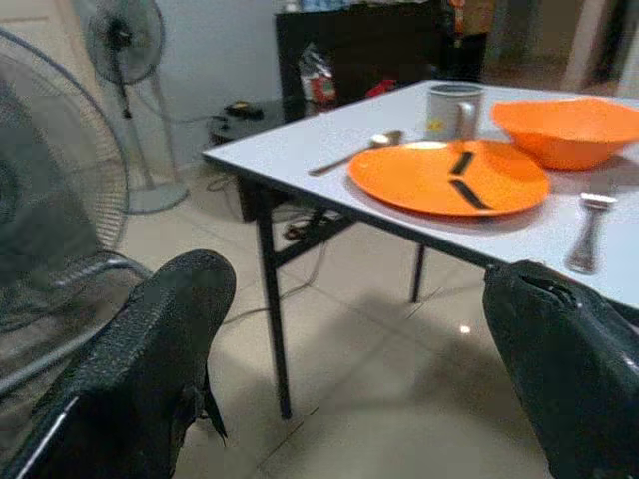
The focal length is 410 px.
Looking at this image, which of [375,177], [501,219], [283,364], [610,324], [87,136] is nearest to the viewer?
[610,324]

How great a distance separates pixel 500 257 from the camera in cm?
35.9

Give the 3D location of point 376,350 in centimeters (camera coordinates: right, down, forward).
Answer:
(14.9, 29.9, 111.0)

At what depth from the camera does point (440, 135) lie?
0.59 meters

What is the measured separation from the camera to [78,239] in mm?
666

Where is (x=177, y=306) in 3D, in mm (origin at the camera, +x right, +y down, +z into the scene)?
(-26, 12, 72)

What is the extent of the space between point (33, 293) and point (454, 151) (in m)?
0.73

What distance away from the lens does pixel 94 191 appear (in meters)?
0.65

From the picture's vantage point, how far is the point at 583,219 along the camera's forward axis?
15.95 inches

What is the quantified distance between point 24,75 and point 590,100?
0.79 meters

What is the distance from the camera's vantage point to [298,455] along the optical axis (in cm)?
88.1

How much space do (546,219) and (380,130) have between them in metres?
0.34

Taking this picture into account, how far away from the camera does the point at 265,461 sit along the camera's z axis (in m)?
0.88

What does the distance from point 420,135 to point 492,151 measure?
0.14 metres

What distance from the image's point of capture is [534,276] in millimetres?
83

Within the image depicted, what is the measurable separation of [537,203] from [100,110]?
0.63 metres

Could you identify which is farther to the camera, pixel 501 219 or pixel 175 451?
pixel 501 219

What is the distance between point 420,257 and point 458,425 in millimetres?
449

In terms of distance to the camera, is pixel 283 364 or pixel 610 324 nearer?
pixel 610 324

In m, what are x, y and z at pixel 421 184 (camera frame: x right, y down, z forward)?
(0.119, -0.068, 0.489)

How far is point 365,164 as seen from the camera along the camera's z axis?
1.726ft

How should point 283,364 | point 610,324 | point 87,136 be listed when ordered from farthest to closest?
1. point 283,364
2. point 87,136
3. point 610,324
